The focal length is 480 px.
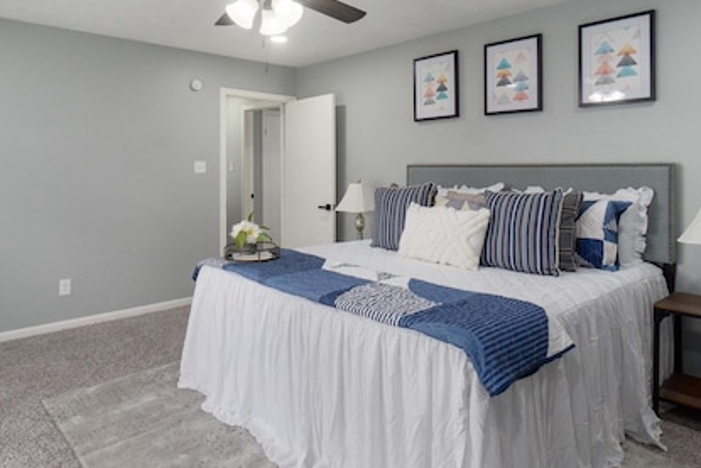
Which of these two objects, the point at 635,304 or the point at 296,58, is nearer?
the point at 635,304

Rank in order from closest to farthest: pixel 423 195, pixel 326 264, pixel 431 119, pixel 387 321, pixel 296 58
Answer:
pixel 387 321 < pixel 326 264 < pixel 423 195 < pixel 431 119 < pixel 296 58

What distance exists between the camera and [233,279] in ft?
8.57

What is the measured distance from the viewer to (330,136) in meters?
4.63

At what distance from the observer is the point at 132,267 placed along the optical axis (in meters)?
4.28

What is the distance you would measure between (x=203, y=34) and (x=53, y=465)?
3.16 m

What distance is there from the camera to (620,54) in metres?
2.88

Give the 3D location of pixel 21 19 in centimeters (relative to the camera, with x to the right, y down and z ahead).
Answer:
(-245, -160, 350)

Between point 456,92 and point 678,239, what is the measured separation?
1881 mm

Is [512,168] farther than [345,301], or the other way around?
[512,168]

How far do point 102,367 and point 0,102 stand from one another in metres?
2.10

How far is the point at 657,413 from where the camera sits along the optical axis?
2567 mm

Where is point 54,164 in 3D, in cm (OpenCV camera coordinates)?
(-234, -55, 380)

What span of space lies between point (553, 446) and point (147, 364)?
101 inches

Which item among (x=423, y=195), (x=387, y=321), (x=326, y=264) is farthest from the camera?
(x=423, y=195)

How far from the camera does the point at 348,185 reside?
15.6 ft

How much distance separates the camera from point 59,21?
353cm

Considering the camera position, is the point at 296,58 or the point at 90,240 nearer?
the point at 90,240

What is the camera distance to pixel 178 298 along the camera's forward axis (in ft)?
15.1

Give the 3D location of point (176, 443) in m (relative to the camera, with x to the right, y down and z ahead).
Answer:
(-0.82, 0.98, 2.36)

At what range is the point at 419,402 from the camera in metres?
1.65

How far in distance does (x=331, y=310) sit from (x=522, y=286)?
93 centimetres

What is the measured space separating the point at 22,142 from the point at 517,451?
12.8 ft
